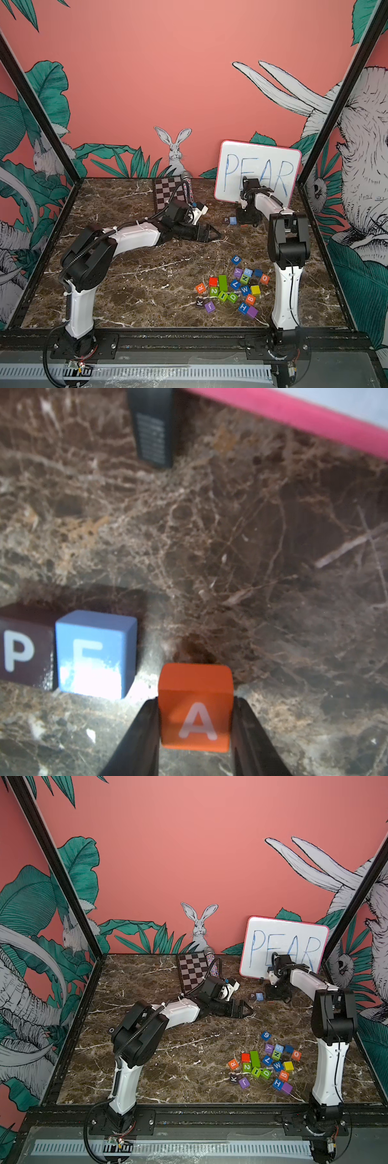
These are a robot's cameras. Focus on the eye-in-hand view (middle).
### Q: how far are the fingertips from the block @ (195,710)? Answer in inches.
roughly 0.5 inches

